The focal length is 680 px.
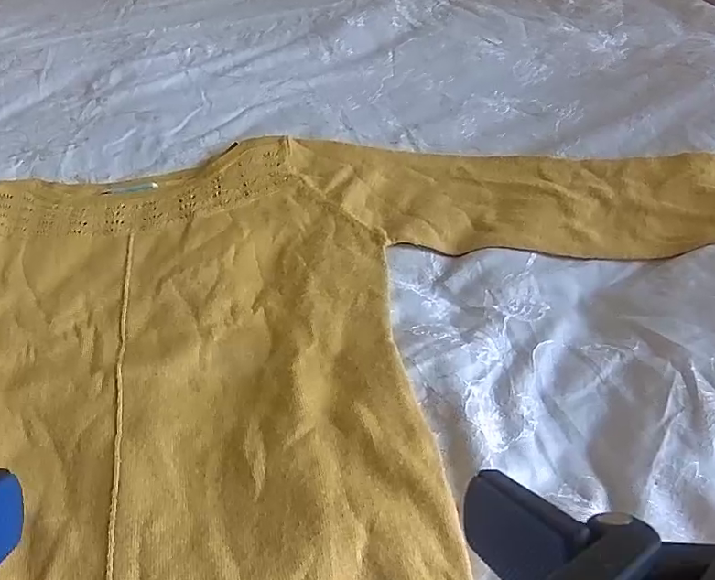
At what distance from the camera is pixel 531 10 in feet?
2.91

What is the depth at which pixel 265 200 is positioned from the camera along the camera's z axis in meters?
0.55

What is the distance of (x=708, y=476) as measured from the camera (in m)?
0.35

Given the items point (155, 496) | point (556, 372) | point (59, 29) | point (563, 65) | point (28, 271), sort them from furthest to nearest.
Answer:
1. point (59, 29)
2. point (563, 65)
3. point (28, 271)
4. point (556, 372)
5. point (155, 496)

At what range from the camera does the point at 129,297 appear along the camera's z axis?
46.7 cm

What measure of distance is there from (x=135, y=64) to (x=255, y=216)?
38.2 cm

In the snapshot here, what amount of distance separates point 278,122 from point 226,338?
295mm

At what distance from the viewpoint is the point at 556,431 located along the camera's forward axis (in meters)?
0.39

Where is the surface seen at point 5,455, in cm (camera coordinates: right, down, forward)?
(-20.9, 9.9, 36.1)

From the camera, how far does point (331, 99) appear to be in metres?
0.69

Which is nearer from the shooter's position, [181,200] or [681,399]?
[681,399]

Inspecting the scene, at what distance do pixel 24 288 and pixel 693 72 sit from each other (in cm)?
64.2

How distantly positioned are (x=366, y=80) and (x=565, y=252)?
33.5 centimetres

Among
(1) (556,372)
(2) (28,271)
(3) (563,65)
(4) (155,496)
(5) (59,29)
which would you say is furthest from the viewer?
(5) (59,29)

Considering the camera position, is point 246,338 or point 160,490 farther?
point 246,338

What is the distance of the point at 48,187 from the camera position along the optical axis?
0.58m

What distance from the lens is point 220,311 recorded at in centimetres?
45.1

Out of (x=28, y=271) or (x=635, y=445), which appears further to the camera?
(x=28, y=271)

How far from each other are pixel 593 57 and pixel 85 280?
2.023ft

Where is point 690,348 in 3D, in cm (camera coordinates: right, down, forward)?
(21.8, 3.5, 40.5)

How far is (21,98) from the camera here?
29.02 inches

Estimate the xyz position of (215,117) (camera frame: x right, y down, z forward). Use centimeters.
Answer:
(-14.0, -17.6, 66.7)

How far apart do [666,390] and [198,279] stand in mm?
324
